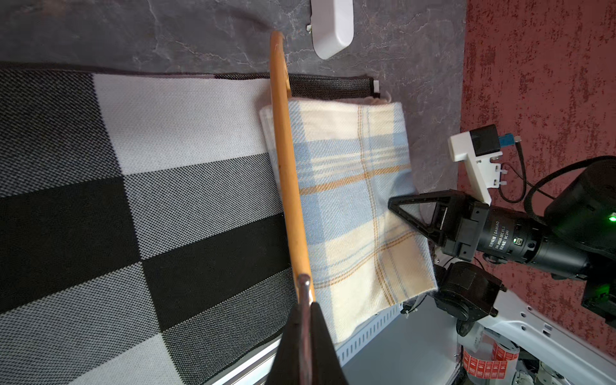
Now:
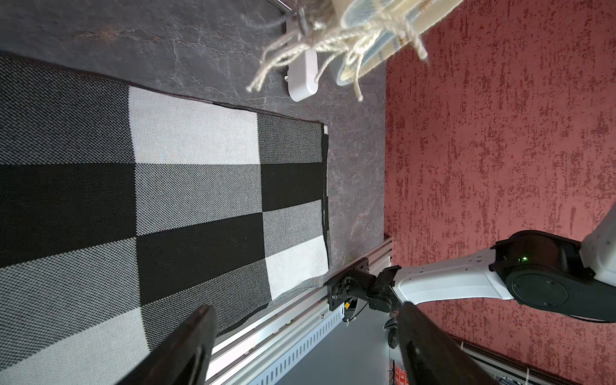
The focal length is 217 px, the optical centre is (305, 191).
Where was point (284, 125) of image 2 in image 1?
[317, 90]
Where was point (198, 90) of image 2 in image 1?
[192, 62]
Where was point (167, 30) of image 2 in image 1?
out of view
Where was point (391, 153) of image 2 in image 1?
[471, 103]
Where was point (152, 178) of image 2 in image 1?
[148, 190]
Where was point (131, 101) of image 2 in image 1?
[100, 95]
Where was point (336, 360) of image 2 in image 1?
[394, 354]
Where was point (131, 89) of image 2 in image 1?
[96, 77]
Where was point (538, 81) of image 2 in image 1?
out of view
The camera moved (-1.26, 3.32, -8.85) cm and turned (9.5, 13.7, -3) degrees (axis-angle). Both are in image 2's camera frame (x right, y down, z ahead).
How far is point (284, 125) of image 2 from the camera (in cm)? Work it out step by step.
In image 1: (317, 90)
Lens distortion: small, but non-square pixels can throw off triangulation
Estimated depth ≈ 38.8 cm
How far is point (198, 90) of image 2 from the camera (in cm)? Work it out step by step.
In image 1: (192, 62)
Lens distortion: small, but non-square pixels can throw off triangulation
Estimated depth ≈ 28.4 cm
